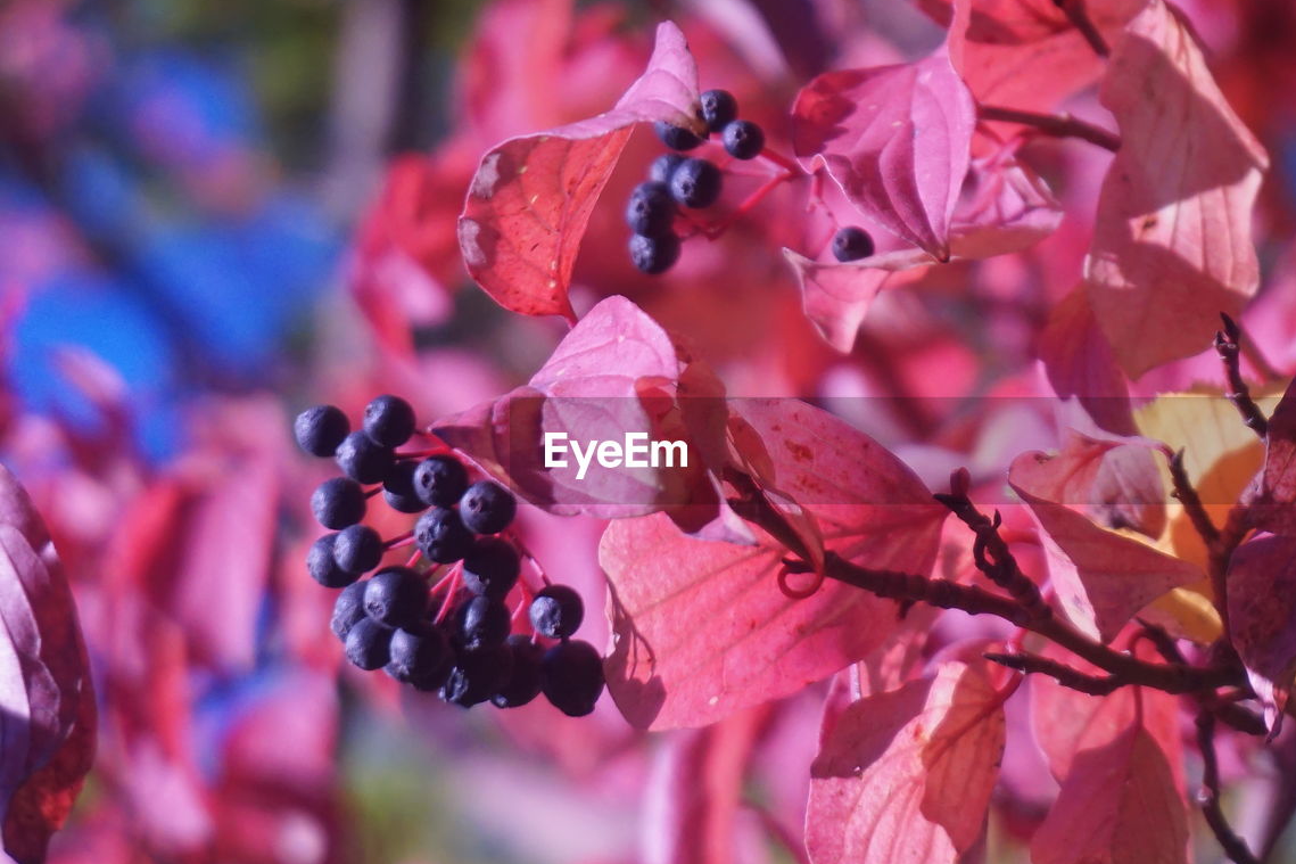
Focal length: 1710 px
What's the depth to the surface at [684, 666]?
(1) 18.0 centimetres
(2) 8.5 centimetres
Answer: 1
How far from the camera would you say the pink leaf near [1171, 199] is?
(1) 5.4 centimetres
(2) 19.5 centimetres
(3) 37.0 centimetres
(4) 10.2 centimetres
Answer: 2
what is distance of the surface at [1111, 302] to the camera
(1) 19.1 centimetres
(2) 56.3 centimetres
(3) 32.8 centimetres
(4) 11.2 centimetres
Answer: 1
the depth at the surface at [751, 652]?
(1) 11.9 centimetres
(2) 18.2 centimetres
Answer: 2
What distance is the surface at [509, 173] from the camera at?
(1) 35.2 centimetres
(2) 17.6 centimetres
(3) 8.8 centimetres
Answer: 2
